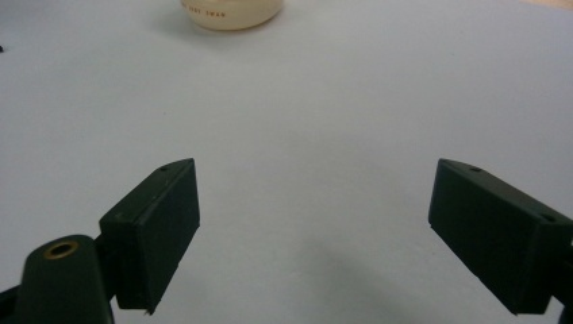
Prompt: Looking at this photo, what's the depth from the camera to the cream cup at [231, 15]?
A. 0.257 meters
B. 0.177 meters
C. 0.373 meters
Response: A

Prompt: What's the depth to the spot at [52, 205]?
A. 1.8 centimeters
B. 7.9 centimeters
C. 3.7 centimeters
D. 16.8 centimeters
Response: D

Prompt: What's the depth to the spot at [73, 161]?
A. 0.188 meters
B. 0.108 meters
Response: A

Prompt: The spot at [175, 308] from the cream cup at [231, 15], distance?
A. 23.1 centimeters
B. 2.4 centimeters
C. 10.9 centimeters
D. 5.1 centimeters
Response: A

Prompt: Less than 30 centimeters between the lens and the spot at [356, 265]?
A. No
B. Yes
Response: B

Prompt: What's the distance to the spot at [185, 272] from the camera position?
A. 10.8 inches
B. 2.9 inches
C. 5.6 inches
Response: C

